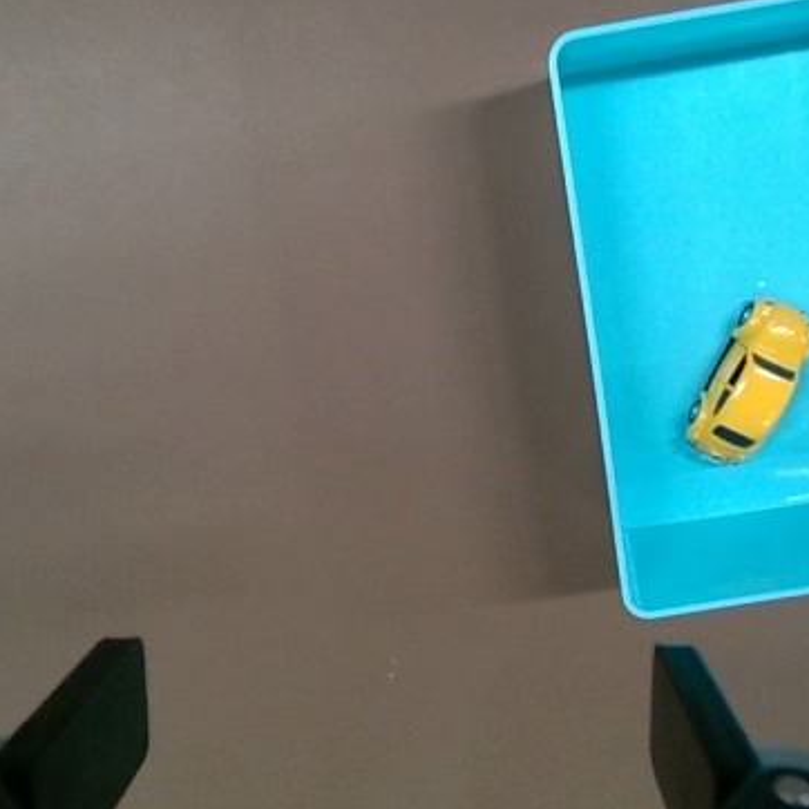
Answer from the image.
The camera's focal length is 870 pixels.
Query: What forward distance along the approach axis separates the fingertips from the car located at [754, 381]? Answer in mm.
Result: about 365 millimeters
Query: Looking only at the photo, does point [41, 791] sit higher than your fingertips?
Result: no
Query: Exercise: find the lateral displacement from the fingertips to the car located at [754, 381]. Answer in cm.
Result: right 19.2 centimeters
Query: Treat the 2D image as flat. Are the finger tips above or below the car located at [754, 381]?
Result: below
